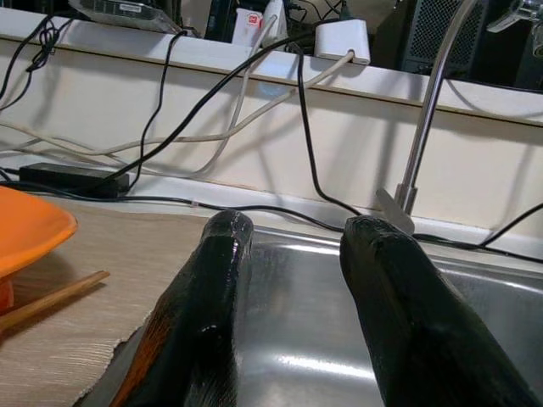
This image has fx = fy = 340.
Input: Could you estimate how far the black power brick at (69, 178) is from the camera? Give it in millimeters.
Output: Approximately 469 millimeters.
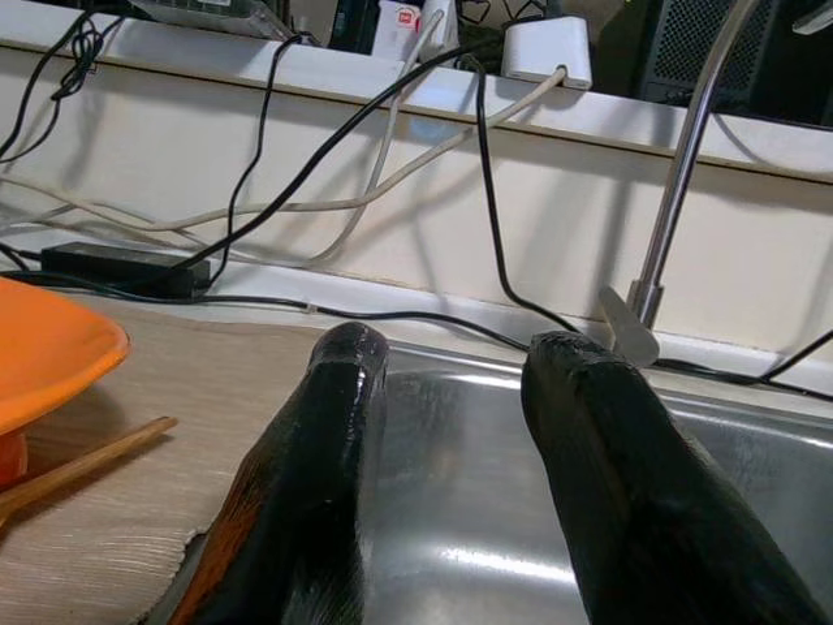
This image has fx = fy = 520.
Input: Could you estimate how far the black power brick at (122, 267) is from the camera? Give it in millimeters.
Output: Approximately 461 millimeters.
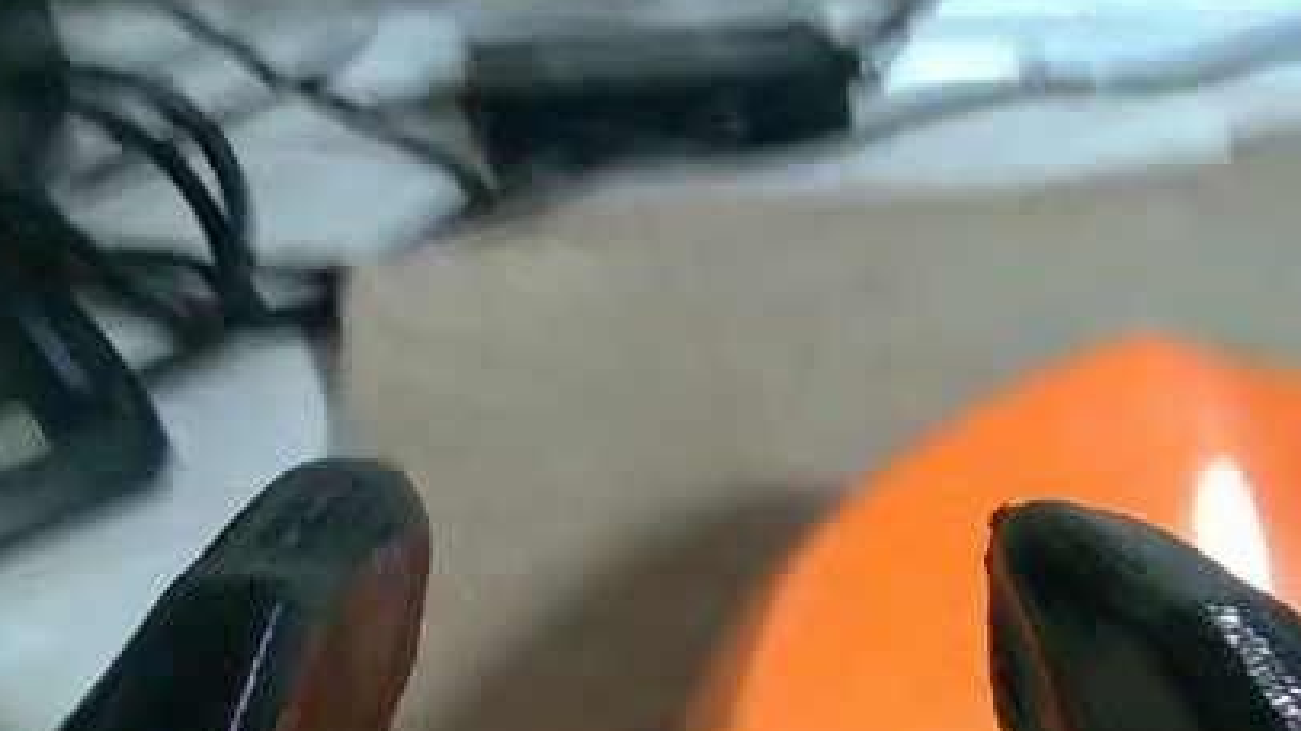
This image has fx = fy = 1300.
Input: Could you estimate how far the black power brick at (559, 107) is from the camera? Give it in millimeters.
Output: Approximately 436 millimeters.
